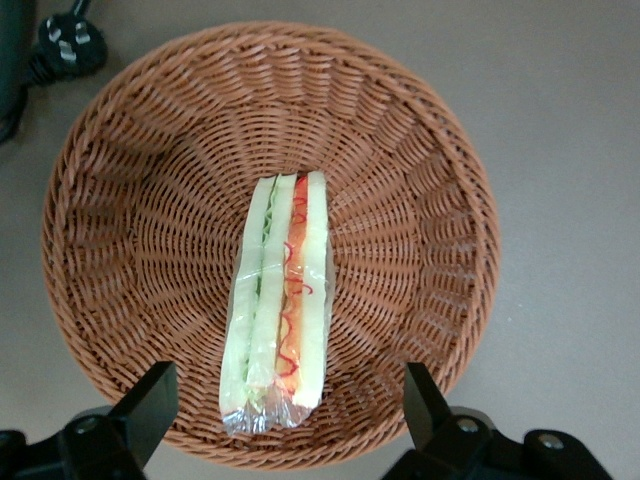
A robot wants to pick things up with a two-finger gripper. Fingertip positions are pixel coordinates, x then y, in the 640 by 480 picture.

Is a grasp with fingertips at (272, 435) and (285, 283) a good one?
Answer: No

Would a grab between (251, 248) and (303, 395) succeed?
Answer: No

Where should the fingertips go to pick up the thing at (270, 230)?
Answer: [[198, 319], [359, 329]]

